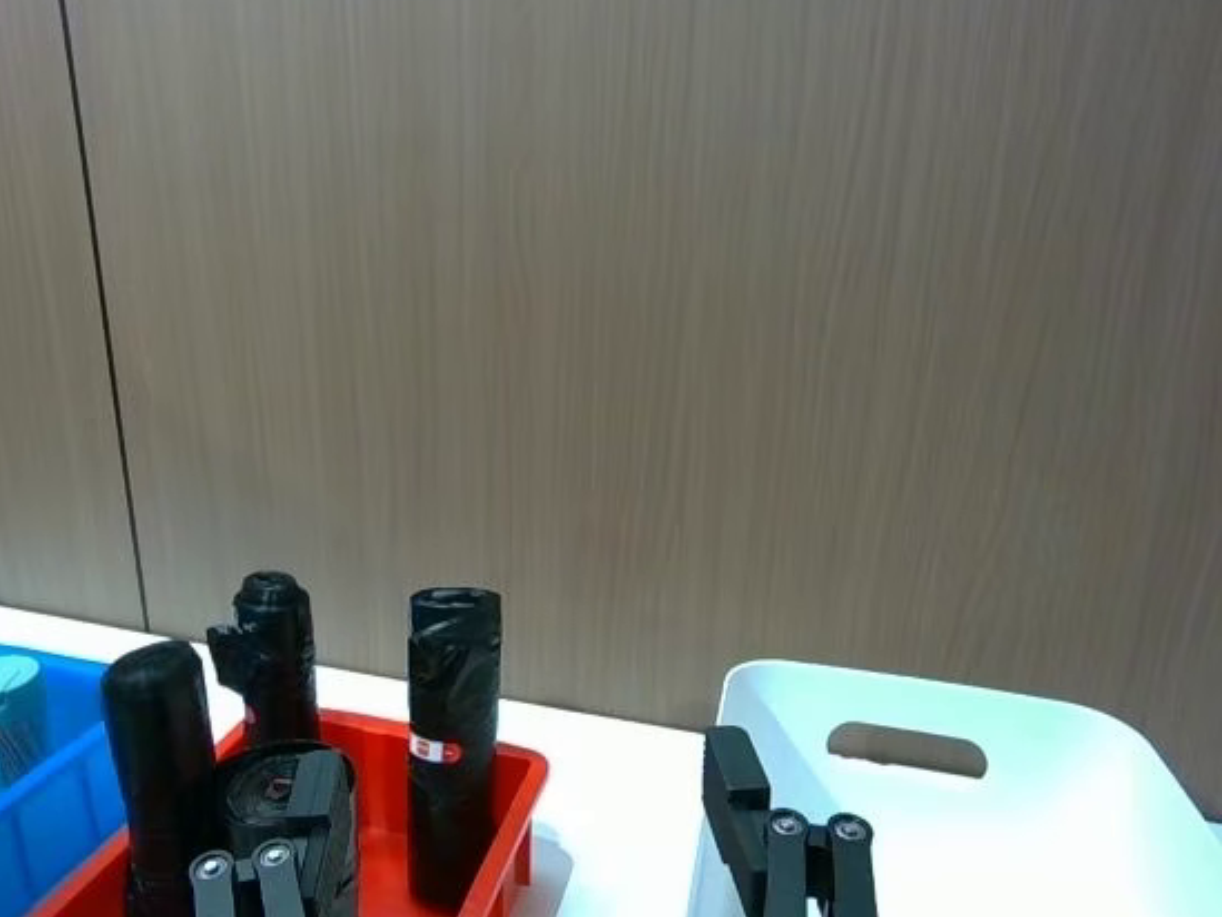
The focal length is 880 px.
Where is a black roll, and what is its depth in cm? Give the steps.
Pixel: (452, 651)
Edges: (454, 588), (454, 906)
Size in pixels = 906 - 588 = 318 px
Real size ~ 16.3 cm
Depth = focal length * real size / size in pixels = 880 * 16.3 / 318 = 45.1 cm
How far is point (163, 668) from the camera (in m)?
0.36
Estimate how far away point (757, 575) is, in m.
0.57
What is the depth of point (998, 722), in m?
0.44
